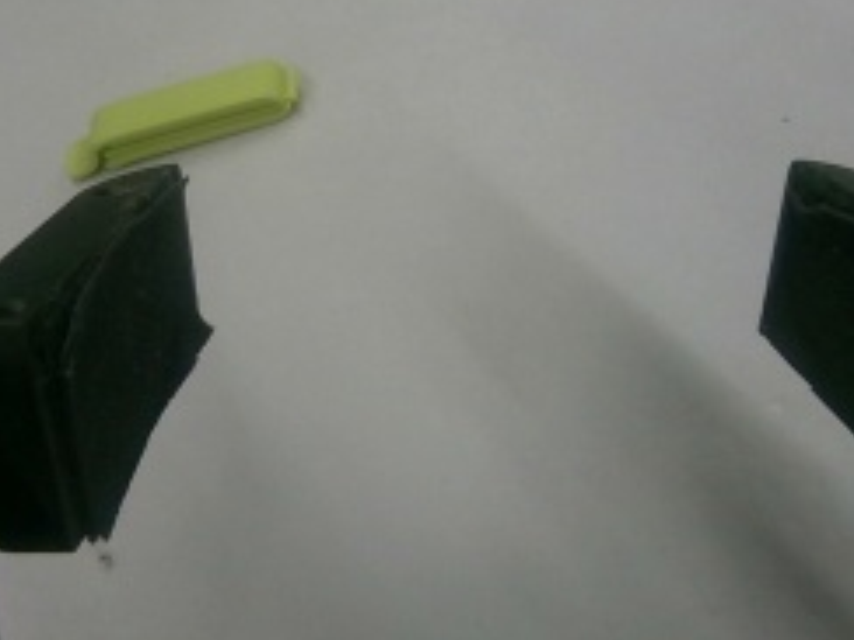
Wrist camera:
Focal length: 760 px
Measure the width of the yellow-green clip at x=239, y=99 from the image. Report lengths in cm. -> 1.5
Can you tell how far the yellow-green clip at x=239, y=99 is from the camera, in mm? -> 184
